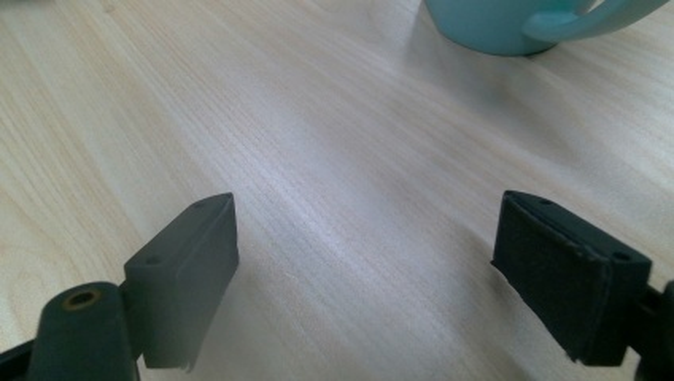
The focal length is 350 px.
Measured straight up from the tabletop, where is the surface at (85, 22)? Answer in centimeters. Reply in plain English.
Relative to the tabletop, the height of the surface at (85, 22) is 0.0 cm.
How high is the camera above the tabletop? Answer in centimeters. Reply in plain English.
The camera is 10.6 cm above the tabletop.
